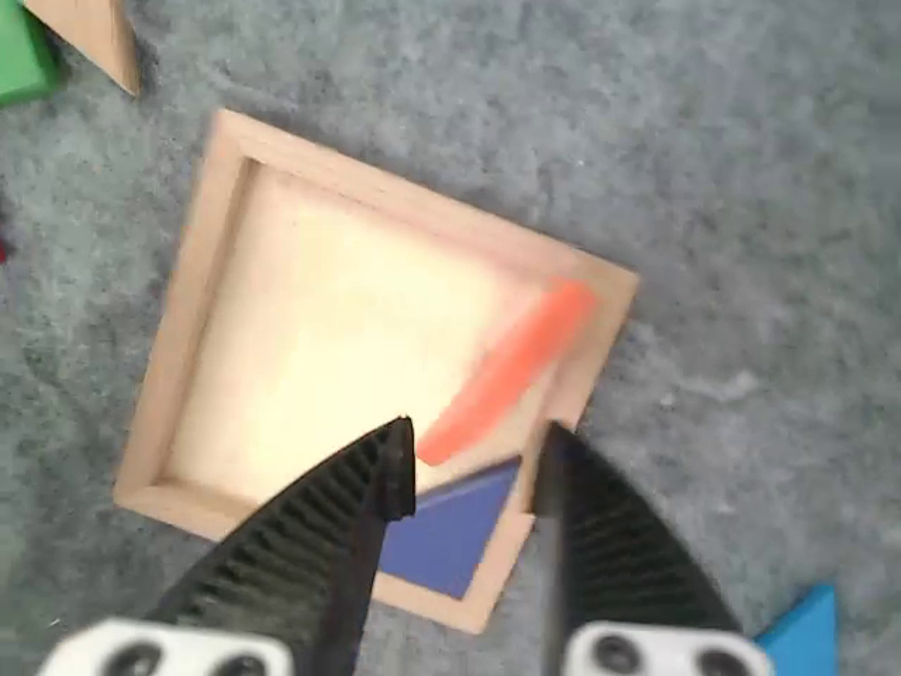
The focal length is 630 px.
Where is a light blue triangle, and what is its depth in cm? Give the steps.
Position in the image: (803, 635)
Edge pixels: (766, 630), (836, 630)
Size in pixels = 836 - 766 = 70 px
Physical size ≈ 2.1 cm
Distance from the camera = focal length * physical size / size in pixels = 630 * 2.1 / 70 = 18.9 cm
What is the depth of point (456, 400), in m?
0.188
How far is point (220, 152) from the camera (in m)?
0.173
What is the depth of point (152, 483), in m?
0.195
